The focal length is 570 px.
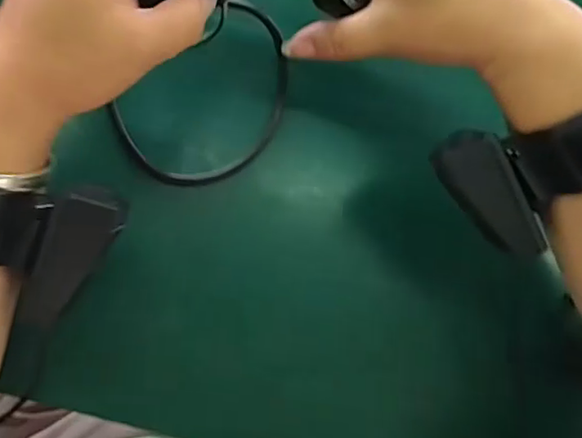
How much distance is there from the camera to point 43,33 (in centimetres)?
21.5

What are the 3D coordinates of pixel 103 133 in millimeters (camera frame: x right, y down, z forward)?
(-117, -54, 341)

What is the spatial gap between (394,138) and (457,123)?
0.045 m

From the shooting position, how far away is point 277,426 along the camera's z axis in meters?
0.421

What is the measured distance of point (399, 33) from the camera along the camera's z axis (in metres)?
0.290

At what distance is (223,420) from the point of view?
422mm

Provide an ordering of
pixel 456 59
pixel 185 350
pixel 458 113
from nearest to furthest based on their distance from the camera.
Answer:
1. pixel 456 59
2. pixel 458 113
3. pixel 185 350

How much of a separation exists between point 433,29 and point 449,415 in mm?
243

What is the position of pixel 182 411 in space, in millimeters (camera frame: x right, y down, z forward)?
(-80, 139, 417)

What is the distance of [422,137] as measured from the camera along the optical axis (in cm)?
40.0

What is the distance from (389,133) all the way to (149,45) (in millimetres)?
222

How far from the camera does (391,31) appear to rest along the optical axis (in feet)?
0.954

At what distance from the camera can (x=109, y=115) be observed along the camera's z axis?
340 millimetres

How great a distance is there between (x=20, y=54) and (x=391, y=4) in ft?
0.585

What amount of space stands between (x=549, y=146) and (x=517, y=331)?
12.8cm

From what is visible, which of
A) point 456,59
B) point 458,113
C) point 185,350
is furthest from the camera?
point 185,350

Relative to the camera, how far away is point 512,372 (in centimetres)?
36.1

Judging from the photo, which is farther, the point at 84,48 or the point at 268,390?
the point at 268,390

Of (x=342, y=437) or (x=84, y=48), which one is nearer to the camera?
(x=84, y=48)

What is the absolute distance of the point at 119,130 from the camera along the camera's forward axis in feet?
1.121

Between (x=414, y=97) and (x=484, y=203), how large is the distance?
126 mm

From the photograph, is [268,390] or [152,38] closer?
[152,38]

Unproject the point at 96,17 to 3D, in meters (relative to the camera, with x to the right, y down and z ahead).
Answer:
(-0.077, -0.080, 0.215)
